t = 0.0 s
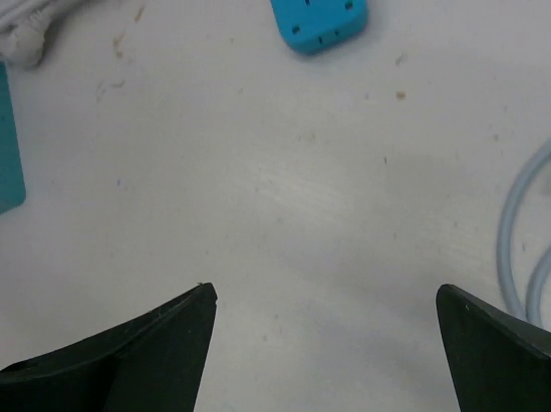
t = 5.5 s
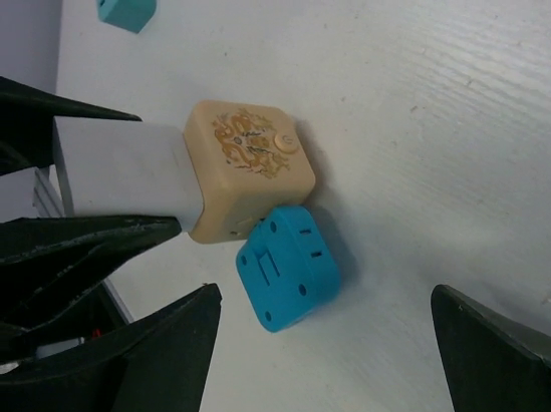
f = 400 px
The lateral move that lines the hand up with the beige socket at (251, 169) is 3.6 centimeters left.
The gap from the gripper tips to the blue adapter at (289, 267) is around 5.4 centimeters.
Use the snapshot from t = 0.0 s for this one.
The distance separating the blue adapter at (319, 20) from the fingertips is 21.3 centimeters.
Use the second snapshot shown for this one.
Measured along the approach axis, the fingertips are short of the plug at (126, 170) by 5.6 centimeters.
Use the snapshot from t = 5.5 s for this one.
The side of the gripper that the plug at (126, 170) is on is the left.
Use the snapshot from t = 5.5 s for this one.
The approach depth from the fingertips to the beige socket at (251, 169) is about 6.7 centimeters.
